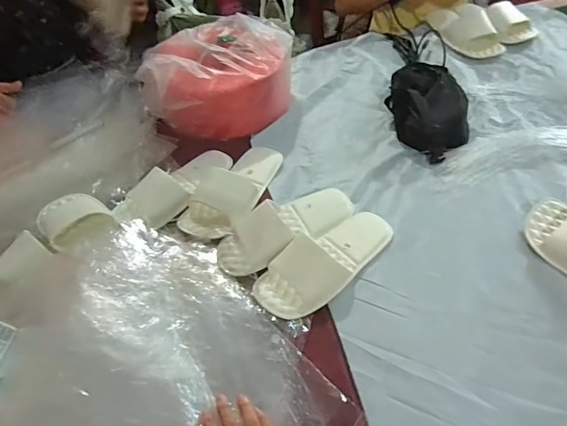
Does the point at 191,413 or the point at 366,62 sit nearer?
the point at 191,413

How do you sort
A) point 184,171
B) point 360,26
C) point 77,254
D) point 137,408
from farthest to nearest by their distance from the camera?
point 360,26 > point 184,171 > point 77,254 > point 137,408

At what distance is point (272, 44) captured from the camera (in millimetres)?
814

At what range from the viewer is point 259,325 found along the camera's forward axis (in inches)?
21.65

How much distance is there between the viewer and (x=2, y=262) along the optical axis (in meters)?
0.625

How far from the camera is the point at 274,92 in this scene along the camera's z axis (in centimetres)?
81.3

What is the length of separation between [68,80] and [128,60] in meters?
0.143

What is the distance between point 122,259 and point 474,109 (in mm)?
683

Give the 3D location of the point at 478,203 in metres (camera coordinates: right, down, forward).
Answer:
(0.313, -0.015, 0.640)

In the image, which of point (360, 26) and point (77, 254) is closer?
point (77, 254)

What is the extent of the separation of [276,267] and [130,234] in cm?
22.9

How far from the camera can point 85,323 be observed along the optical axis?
1.708ft

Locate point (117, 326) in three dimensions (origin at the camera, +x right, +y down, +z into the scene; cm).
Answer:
(-20.9, 14.3, 52.1)

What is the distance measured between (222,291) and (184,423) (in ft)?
0.572

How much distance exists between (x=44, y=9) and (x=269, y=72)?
69.8 centimetres

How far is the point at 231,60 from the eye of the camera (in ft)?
2.633

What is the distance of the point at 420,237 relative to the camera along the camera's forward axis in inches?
24.45

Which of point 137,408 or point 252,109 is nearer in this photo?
point 137,408

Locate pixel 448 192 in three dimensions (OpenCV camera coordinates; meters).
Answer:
(0.275, -0.034, 0.670)

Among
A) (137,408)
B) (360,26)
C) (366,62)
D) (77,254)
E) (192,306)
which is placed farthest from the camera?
(360,26)

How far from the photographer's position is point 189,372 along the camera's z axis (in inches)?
19.77

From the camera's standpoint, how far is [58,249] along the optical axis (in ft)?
1.975

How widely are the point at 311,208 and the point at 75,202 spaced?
0.387 meters
